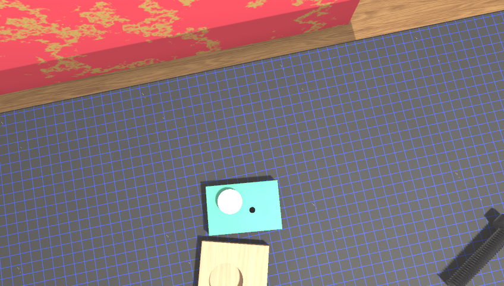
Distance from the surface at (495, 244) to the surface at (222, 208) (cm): 28.6 cm
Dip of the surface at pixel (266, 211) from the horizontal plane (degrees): 0°
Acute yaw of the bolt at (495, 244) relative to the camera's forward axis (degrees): 50°
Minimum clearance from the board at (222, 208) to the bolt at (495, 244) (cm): 17.9 cm
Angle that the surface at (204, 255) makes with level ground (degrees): 0°
